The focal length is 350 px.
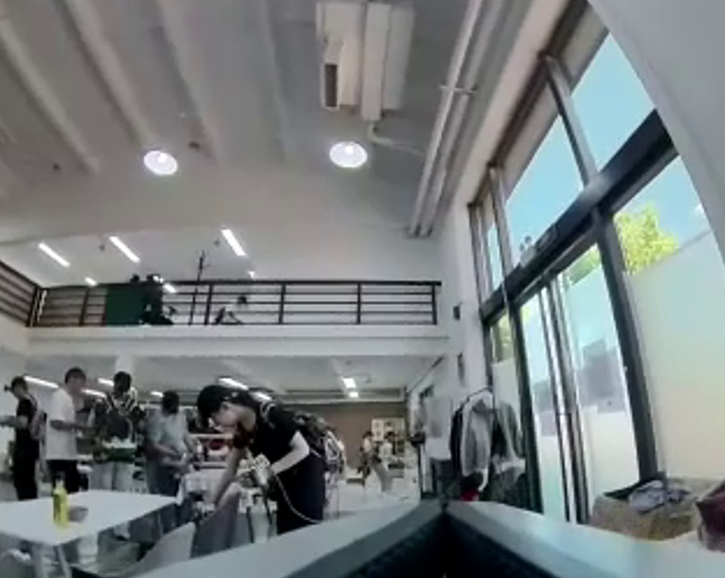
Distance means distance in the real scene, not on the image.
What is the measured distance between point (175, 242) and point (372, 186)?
126.42 inches

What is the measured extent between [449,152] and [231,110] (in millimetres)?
2928

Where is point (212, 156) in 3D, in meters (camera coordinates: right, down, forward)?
(-2.366, -2.073, 5.406)

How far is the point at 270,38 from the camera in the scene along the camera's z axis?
11.848 feet

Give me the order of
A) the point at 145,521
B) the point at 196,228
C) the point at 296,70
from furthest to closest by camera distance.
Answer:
the point at 196,228
the point at 296,70
the point at 145,521

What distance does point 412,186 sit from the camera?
5630 millimetres

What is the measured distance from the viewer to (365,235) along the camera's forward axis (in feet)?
18.801

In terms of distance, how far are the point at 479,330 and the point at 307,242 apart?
2.991m

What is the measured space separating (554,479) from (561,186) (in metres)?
2.518

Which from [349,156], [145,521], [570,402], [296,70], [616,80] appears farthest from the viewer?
[349,156]

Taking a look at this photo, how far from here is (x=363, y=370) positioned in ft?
18.531

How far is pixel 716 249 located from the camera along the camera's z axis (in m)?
1.090

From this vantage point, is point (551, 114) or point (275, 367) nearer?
point (551, 114)

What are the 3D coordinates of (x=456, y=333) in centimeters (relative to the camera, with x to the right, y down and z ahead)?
(126.8, 59.3, 461.9)

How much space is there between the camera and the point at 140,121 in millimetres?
4515

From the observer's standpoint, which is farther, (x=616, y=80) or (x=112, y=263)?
(x=112, y=263)

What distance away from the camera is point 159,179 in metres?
5.262

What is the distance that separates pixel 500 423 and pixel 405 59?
12.998ft

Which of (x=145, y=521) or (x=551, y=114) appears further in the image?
(x=551, y=114)

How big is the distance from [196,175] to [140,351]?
9.121 ft

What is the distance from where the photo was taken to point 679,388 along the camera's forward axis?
1.254 m

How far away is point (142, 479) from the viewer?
3028mm

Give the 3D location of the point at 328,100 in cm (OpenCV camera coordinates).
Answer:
(-41.9, -206.6, 375.6)
